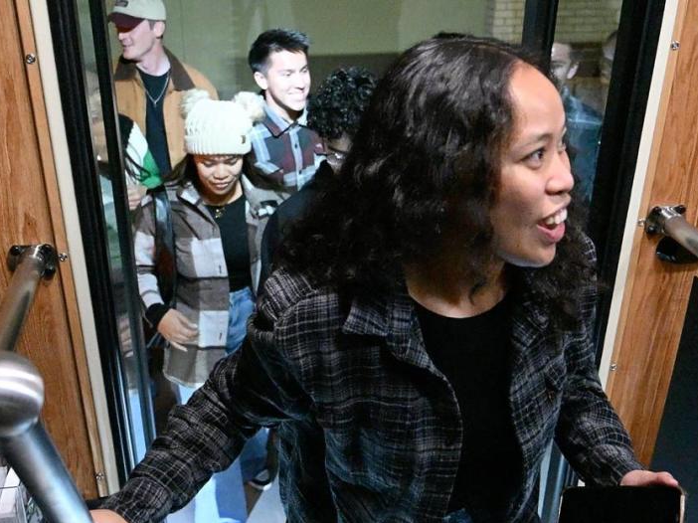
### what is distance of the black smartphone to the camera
It's about 154cm away.

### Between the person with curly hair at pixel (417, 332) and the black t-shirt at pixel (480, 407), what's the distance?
15cm or so.

